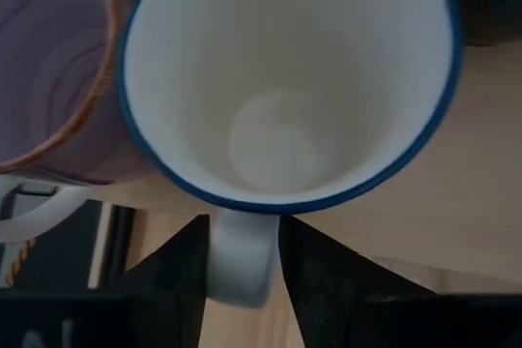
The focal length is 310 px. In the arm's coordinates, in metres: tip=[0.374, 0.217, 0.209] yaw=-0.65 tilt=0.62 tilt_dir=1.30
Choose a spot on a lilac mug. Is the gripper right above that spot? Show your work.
Lilac mug: at (7, 87)
Where the gripper would land: (250, 231)
Gap right in the image ≈ -0.105 m
Gap up in the image ≈ 0.064 m
Image right, in the arm's axes = (cos(yaw), sin(yaw)) = (cos(-0.65), sin(-0.65)) = (0.796, -0.605)
Image up, in the arm's axes = (-sin(yaw), cos(yaw)) = (0.605, 0.796)
Move = gap right · image right + gap up · image up = -0.105 · (0.796, -0.605) + 0.064 · (0.605, 0.796) = (-0.045, 0.114) m
New position = tip + move = (0.374, 0.217) + (-0.045, 0.114) = (0.329, 0.331) m
Distance to move = √((-0.045)² + 0.114²) = 0.123 m
Lined up (within 0.02 m)? 0.123 ≥ 0.02, so no
